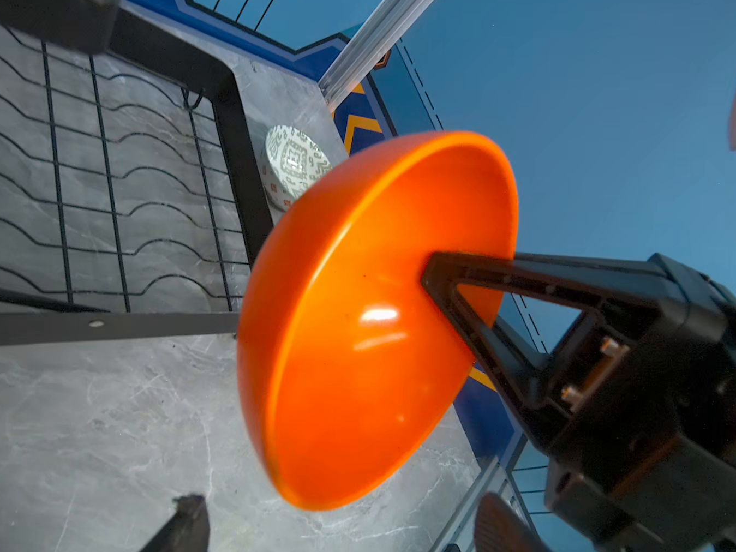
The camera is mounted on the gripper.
For the fingertips to be even with the orange bowl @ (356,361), the arm must advance 6.9 cm.
The z-distance from the camera to the dish rack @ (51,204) is 29.3 cm.
I need to move sideways to line up with the orange bowl, and the move is 0.6 cm right.
For alignment with the dish rack, the direction of travel is left.
